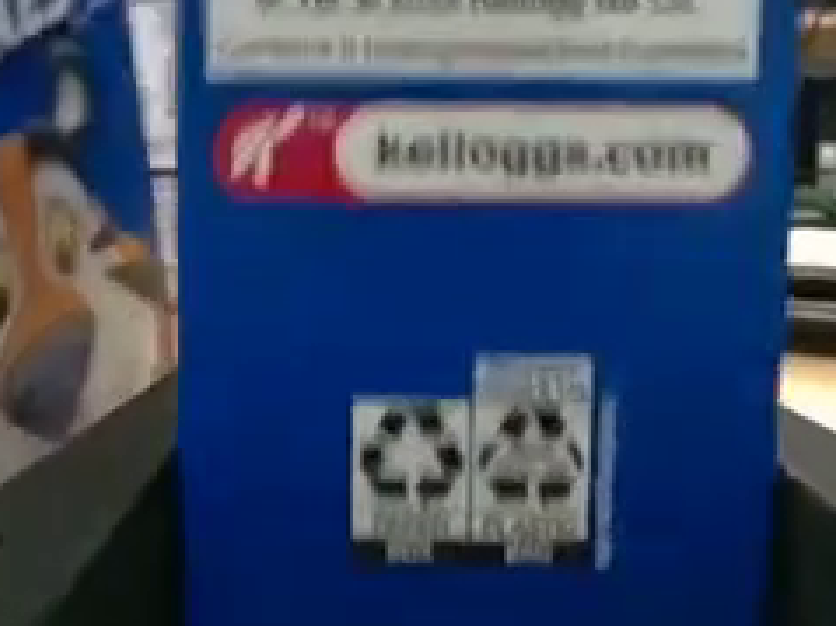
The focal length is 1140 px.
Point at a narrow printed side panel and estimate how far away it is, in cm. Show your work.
Location: (477, 288)
Edge pixels: (183, 216), (785, 216)
Size in the image = 785 − 183 = 602 px
Real size ≈ 3.9 cm
Distance from the camera = focal length × real size / size in the image = 1140 × 3.9 / 602 = 7.4 cm
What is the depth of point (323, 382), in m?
0.08
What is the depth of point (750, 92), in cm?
7.2
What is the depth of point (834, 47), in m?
1.47
